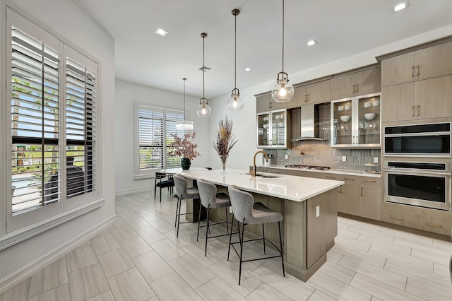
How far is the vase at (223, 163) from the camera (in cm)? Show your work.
Opposite edges: (223, 154), (224, 172)
Real span ~ 31.3 cm
Apparent span = sqrt((224 - 223)**2 + (172 - 154)**2) = 18 px
Focal length ~ 200 px
Distance from the camera = focal length * real span / apparent span = 200 * 31.3 / 18 = 347.8 cm
